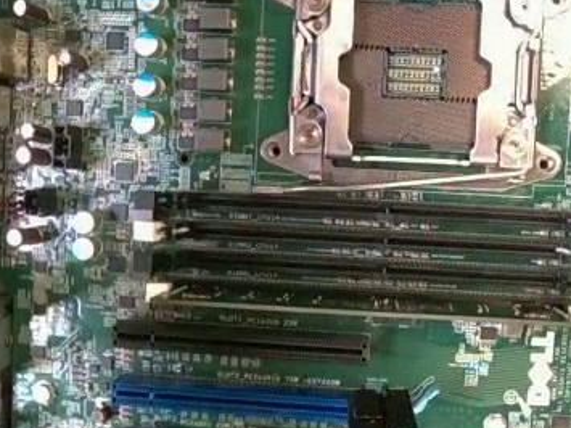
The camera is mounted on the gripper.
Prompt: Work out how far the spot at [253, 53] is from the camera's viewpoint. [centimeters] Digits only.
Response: 22.3

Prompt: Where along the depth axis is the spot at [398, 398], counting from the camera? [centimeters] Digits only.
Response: 14.2

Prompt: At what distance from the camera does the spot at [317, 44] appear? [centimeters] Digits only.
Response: 21.3

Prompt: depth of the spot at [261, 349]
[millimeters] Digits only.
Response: 219

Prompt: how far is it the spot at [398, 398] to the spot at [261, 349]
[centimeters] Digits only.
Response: 8.5

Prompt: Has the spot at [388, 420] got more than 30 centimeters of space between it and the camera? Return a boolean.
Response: false

